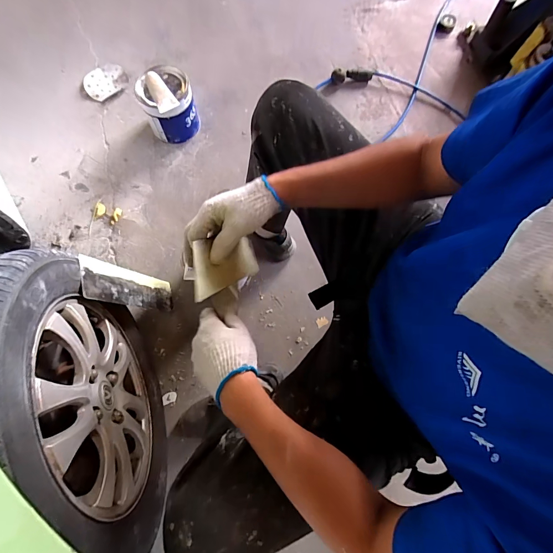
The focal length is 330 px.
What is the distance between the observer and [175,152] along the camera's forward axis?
101.4cm

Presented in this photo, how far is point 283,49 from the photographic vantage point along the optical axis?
3.749 feet

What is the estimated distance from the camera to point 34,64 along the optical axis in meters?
1.135

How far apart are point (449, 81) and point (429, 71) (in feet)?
0.269

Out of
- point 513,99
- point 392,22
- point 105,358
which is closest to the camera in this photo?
point 513,99

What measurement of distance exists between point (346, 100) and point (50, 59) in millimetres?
1021

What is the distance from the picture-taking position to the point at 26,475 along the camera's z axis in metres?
0.361

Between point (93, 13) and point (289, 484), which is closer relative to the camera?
point (289, 484)

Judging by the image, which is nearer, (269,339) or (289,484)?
(289,484)

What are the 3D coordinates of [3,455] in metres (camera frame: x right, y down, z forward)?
(-0.279, 0.182, 0.336)

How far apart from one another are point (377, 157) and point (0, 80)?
4.422 feet

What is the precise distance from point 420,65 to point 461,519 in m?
1.357

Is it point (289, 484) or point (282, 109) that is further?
point (282, 109)

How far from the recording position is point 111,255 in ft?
3.050

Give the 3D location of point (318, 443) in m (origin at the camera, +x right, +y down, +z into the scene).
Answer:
(0.048, 0.191, 0.379)

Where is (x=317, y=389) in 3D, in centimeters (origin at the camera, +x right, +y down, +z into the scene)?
(5.7, 15.7, 45.9)

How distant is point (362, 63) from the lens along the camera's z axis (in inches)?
46.64

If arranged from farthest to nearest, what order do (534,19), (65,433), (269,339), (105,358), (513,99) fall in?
(534,19) → (269,339) → (105,358) → (65,433) → (513,99)

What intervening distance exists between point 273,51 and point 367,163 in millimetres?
946

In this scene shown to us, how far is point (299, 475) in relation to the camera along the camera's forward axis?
34.0 cm

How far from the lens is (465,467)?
0.272m

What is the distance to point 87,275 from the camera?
62.5 cm

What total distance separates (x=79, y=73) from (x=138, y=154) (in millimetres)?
413
